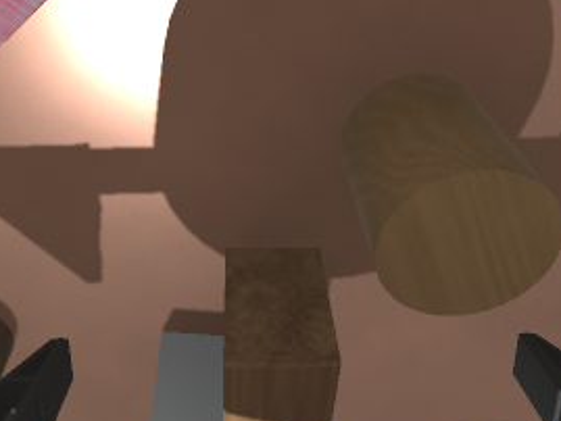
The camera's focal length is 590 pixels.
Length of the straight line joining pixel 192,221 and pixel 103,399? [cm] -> Approx. 7.9 cm
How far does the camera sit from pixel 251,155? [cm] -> Approx. 14.5 cm
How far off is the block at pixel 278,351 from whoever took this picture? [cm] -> Approx. 13.4 cm
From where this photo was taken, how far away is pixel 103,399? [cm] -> Approx. 19.7 cm
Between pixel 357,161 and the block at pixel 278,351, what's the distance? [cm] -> Approx. 4.6 cm
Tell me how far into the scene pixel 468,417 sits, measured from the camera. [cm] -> Approx. 21.5 cm
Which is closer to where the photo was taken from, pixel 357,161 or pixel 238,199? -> Pixel 357,161
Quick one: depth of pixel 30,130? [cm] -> Approx. 13.6 cm
